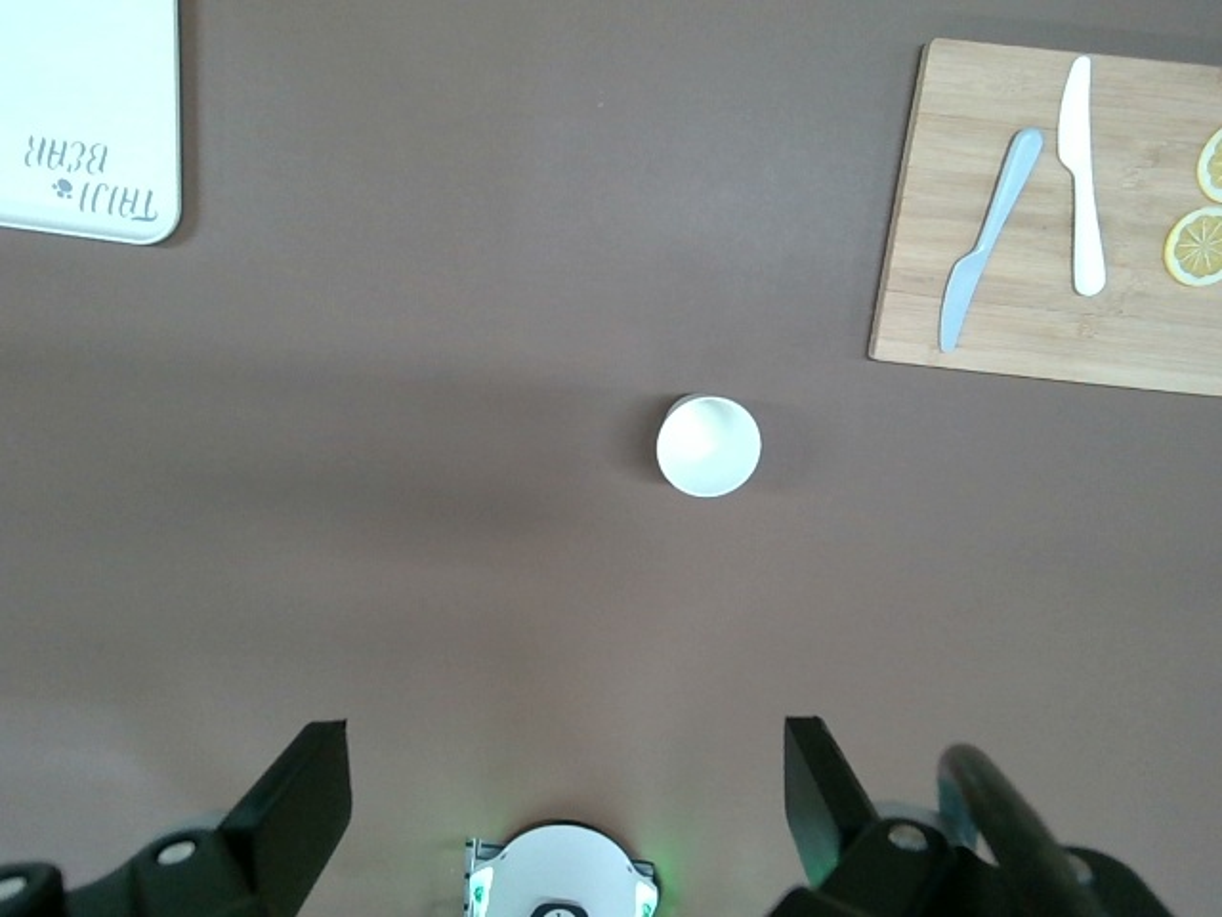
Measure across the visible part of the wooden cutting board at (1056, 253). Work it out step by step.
Actual size ≈ 24.2 cm
Opposite edges: (1044, 377), (1077, 54)
Apparent size = sqrt((1077 - 1044)^2 + (377 - 54)^2) = 325 px
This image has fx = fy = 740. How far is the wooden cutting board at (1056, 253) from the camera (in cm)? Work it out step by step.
Distance = focal length * actual size / apparent size = 740 * 24.2 / 325 = 55.1 cm
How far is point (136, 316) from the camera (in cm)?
60.7
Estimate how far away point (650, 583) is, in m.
0.660
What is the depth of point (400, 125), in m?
0.571
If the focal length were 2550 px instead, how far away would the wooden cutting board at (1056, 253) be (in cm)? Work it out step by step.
Distance = focal length * actual size / apparent size = 2550 * 24.2 / 325 = 189.9 cm
